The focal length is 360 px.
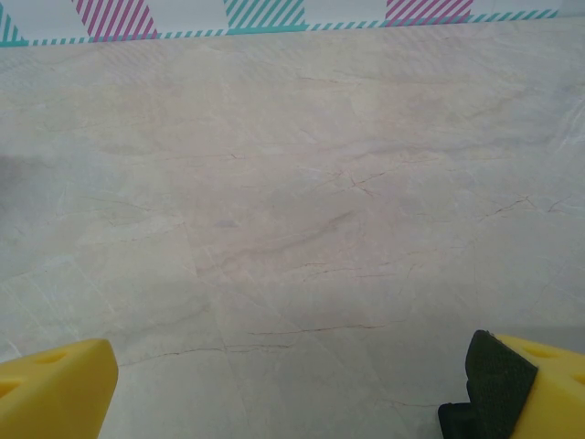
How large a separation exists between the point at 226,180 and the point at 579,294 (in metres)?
0.201

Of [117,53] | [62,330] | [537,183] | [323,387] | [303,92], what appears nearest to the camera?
[323,387]

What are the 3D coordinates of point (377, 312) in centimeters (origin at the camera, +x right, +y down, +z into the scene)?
(4.3, 4.4, 17.2)

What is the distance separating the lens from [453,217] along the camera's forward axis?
20.3cm

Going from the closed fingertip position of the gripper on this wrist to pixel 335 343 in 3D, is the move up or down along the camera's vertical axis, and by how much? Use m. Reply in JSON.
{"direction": "down", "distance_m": 0.021}

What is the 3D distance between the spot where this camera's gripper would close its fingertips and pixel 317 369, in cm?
7.2

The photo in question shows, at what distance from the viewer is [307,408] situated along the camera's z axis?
0.148 meters

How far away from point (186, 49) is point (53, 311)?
285 millimetres

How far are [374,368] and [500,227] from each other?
4.23 inches

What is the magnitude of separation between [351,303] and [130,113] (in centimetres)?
24.3

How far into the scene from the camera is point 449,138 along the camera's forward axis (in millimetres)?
246

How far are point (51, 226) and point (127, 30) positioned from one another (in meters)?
0.300

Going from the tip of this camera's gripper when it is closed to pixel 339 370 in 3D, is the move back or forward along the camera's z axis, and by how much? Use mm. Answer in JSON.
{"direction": "forward", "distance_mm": 64}

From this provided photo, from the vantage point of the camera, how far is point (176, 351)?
0.168 meters

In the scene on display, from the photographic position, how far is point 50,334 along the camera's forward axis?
0.586ft

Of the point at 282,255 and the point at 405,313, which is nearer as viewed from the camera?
the point at 405,313

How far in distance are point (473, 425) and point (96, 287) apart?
0.189 metres

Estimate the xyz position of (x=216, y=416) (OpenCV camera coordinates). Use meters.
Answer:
(-0.030, 0.082, 0.149)

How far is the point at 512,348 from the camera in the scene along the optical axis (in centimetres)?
7.8

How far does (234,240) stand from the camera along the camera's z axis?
206mm

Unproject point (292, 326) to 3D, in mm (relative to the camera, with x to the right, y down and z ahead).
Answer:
(2, 50, 171)

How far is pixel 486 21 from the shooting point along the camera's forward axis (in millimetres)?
352

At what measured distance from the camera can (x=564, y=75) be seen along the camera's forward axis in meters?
0.282

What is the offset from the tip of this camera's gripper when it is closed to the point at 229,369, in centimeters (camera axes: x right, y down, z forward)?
(-2.8, 3.2, 6.8)

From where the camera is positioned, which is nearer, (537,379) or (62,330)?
(537,379)

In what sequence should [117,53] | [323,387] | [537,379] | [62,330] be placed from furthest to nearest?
[117,53] → [62,330] → [323,387] → [537,379]

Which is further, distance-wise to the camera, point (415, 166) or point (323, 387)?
point (415, 166)
